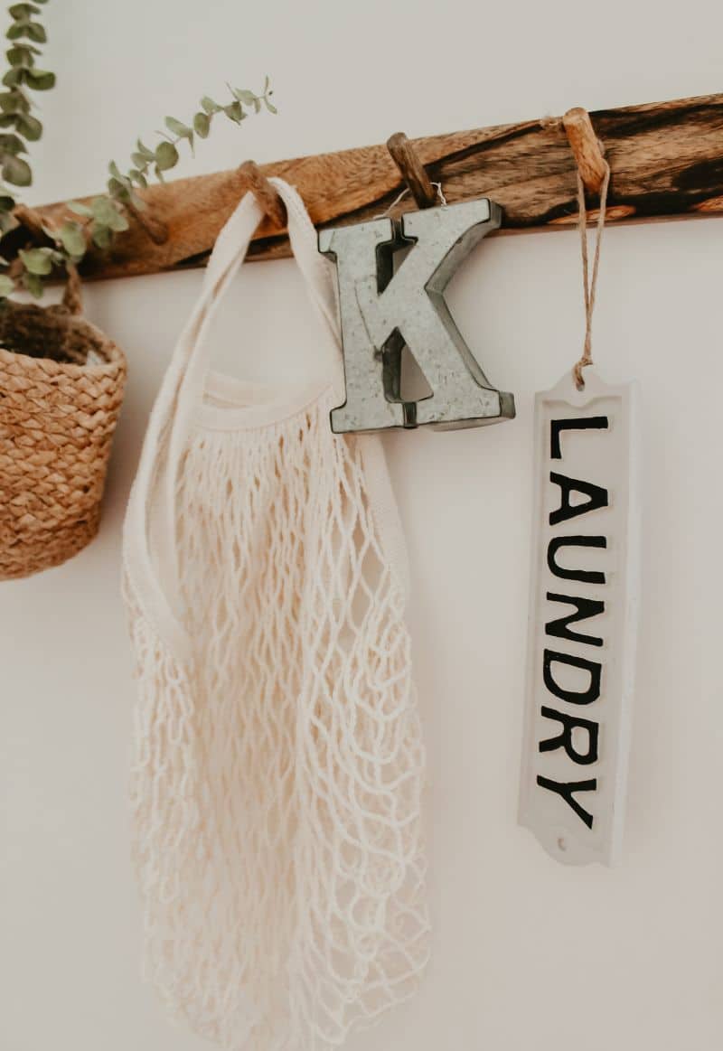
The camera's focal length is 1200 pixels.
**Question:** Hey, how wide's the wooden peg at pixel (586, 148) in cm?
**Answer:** 1.5 cm.

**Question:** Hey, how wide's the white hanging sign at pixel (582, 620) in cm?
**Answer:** 5.5 cm.

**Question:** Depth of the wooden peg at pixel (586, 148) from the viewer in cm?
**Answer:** 61.9 cm.

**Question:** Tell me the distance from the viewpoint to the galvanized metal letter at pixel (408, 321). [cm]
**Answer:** 67.0 cm.

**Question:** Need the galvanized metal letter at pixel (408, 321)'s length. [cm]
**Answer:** 11.8 cm.

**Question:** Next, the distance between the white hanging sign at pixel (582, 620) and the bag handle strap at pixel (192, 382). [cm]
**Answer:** 27.9 cm.

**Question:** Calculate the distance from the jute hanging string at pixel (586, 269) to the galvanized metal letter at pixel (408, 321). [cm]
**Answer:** 10.0 cm.

